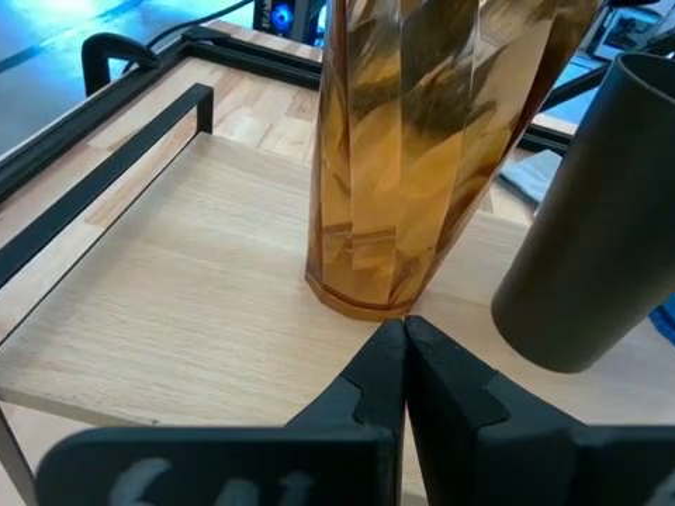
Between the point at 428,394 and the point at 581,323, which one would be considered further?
the point at 581,323

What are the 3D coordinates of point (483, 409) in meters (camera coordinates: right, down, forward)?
(0.020, 0.022, 0.062)

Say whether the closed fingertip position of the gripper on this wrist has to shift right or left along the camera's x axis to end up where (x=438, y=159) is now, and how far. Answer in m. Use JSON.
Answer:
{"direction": "right", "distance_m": 0.020}

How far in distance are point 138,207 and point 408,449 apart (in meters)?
0.181

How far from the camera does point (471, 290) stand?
254 mm

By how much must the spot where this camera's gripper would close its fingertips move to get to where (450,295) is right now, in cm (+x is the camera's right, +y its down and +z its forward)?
(4.7, 0.3, 13.8)

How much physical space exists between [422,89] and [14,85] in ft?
8.195

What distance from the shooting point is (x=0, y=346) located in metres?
0.174

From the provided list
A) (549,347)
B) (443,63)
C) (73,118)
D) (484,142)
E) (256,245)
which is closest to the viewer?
(443,63)

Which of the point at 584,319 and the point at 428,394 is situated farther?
the point at 584,319

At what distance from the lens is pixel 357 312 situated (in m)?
0.218

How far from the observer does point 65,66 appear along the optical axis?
2.265 meters

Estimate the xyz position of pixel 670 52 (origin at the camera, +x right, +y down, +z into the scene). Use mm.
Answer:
(472, -285, 622)

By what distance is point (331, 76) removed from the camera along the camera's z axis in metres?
0.151

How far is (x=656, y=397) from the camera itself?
0.223m

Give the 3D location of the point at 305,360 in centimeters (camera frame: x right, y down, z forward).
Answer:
(-1.4, 4.7, 19.9)

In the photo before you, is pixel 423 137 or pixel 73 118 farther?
pixel 73 118

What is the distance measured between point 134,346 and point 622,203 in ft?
0.634

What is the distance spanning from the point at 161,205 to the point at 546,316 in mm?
204

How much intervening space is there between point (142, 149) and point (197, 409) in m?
0.131

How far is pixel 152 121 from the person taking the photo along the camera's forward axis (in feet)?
0.803

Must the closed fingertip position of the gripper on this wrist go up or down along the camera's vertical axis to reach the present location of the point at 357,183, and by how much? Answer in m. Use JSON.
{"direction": "up", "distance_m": 0.046}

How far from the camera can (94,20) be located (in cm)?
270.2

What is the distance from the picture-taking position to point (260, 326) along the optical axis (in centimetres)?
20.6

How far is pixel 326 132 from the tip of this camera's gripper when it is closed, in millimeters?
87

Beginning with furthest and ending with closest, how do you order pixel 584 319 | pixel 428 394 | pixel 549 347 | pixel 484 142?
pixel 549 347
pixel 584 319
pixel 484 142
pixel 428 394

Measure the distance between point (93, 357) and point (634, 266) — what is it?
210 mm
